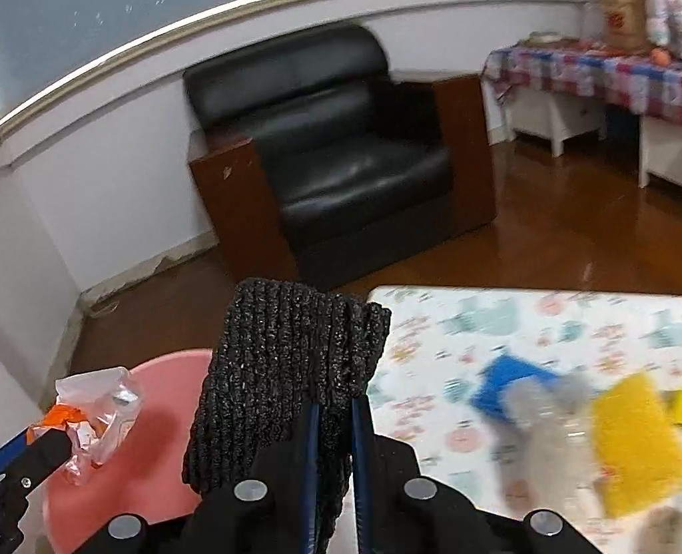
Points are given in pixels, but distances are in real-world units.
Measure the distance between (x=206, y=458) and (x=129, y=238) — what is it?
1.832 metres

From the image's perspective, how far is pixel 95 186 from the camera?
1.537m

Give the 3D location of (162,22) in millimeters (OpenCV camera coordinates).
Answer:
(-713, -1049, 1322)

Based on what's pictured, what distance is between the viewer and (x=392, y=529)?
0.225 ft

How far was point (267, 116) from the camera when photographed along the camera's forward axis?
1.421 m

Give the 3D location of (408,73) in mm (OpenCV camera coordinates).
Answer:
(248, -748, 1362)

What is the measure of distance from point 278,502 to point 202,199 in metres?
1.038

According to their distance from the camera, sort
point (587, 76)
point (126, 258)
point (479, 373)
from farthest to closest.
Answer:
point (126, 258) → point (587, 76) → point (479, 373)

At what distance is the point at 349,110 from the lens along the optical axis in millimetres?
1464

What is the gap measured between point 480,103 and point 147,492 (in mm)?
1260

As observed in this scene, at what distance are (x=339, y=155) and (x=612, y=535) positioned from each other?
1273mm

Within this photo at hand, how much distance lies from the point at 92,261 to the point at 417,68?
1.789 meters

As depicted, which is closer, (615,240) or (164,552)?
(164,552)

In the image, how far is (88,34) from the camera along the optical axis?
4.000ft

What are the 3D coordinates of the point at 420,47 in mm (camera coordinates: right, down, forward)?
(381, -1100, 1718)

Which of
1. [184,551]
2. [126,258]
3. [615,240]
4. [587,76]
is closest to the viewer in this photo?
[184,551]

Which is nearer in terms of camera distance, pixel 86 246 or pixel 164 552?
pixel 164 552

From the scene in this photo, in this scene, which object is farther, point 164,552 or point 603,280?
point 603,280

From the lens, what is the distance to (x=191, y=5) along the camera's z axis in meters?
1.328

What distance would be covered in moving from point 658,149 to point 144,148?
2122 millimetres

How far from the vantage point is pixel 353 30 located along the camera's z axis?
1.484m

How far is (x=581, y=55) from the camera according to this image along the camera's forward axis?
4.440ft

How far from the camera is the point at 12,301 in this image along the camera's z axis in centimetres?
113.8
